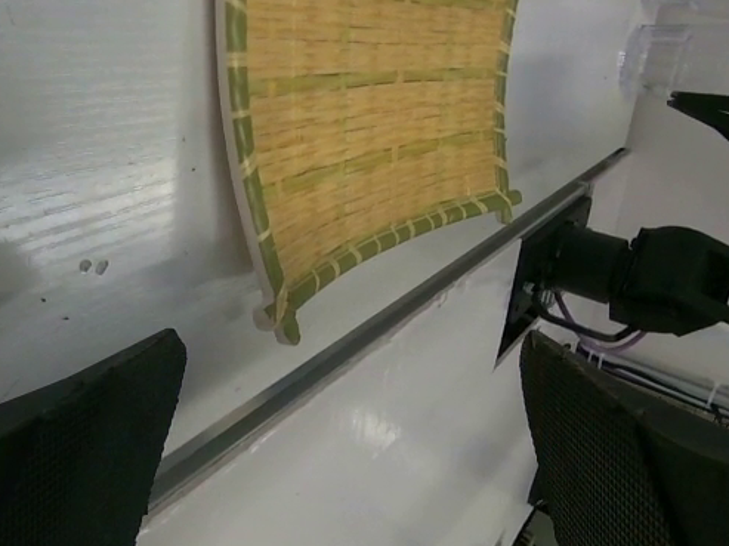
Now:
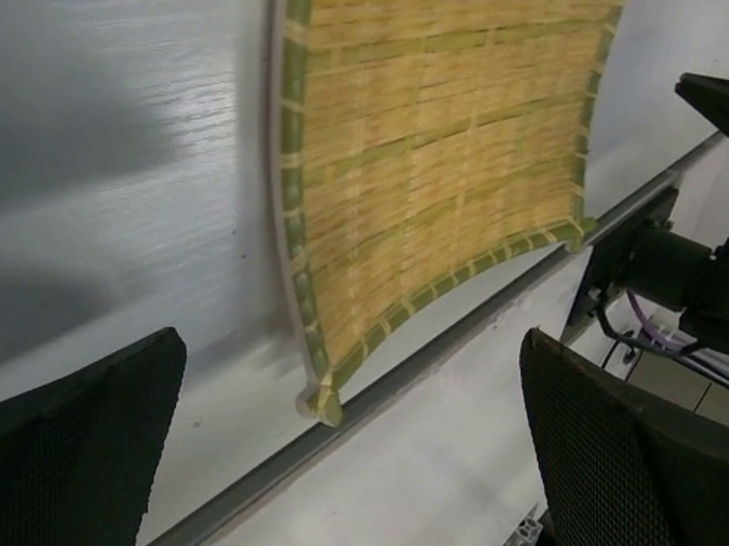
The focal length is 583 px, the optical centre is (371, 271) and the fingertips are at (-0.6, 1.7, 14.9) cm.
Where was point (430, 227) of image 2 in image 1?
[369, 174]
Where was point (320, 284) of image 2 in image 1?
[270, 200]
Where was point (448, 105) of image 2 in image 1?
[376, 53]
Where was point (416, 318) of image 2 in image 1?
[363, 269]
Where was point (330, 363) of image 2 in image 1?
[285, 280]
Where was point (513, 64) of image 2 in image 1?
[430, 27]
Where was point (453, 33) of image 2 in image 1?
out of view
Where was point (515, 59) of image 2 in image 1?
[431, 23]
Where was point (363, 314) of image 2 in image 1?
[312, 246]
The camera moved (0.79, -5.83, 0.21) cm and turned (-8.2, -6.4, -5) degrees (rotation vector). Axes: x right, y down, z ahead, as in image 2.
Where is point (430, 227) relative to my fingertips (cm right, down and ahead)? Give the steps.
Same point in image 1: (369, 174)
Lens distortion: small
Corrected for the turn = (369, 174) rotated by (8.2, 6.4, 5) degrees = (448, 88)
Shift in y = 88 − 227 = -139 px
Pixels from centre = 88 − 271 = -183 px
Depth = (focal length × move down − pixels from centre × move ahead) / shift = (583 × (-5.83) − (-183) × 0.21) / (-139) = (-3398.89 − (-38.43)) / (-139) = -3360.46 / (-139) = 24.2 cm
Right of the camera = (x − centre x) × depth / focal length = (430 − 371) × 24.2 / 583 = 2.4 cm
Down from the camera = (y − centre y) × depth / focal length = (227 − 271) × 24.2 / 583 = -1.8 cm
From the fingertips = (right, down, depth) − fingertips = (2.4, -1.8, 24.2) − (-0.6, 1.7, 14.9) = (3.0, -3.5, 9.3) cm
Between the fingers? no
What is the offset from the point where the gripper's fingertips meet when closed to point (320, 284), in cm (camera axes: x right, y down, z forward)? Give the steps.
Same point in image 1: (270, 200)
Lens distortion: small
Corrected for the turn = (270, 200) rotated by (8.2, 6.4, 5) degrees = (344, 109)
Shift in y = 109 − 284 = -175 px
Pixels from centre = 109 − 271 = -162 px
Depth = (focal length × move down − pixels from centre × move ahead) / shift = (583 × (-5.83) − (-162) × 0.21) / (-175) = (-3398.89 − (-34.02)) / (-175) = -3364.87 / (-175) = 19.2 cm
Right of the camera = (x − centre x) × depth / focal length = (320 − 371) × 19.2 / 583 = -1.7 cm
Down from the camera = (y − centre y) × depth / focal length = (284 − 271) × 19.2 / 583 = 0.4 cm
From the fingertips = (right, down, depth) − fingertips = (-1.7, 0.4, 19.2) − (-0.6, 1.7, 14.9) = (-1.1, -1.3, 4.3) cm
Between the fingers? no
